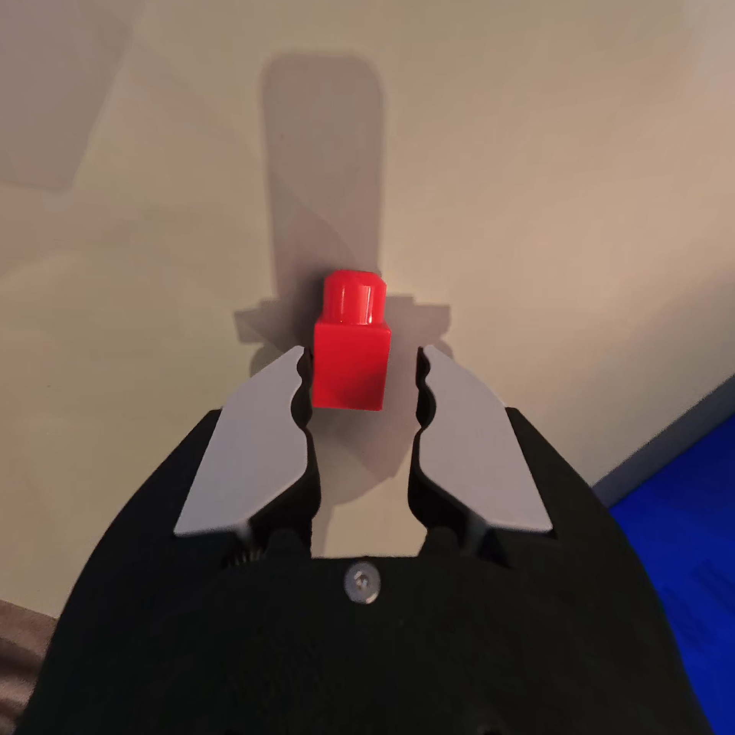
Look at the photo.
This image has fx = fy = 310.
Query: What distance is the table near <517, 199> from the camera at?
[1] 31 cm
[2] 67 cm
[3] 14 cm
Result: [3] 14 cm
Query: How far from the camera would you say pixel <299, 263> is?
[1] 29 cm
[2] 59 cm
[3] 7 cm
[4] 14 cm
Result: [4] 14 cm
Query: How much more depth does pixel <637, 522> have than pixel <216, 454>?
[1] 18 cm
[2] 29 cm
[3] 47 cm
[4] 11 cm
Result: [4] 11 cm
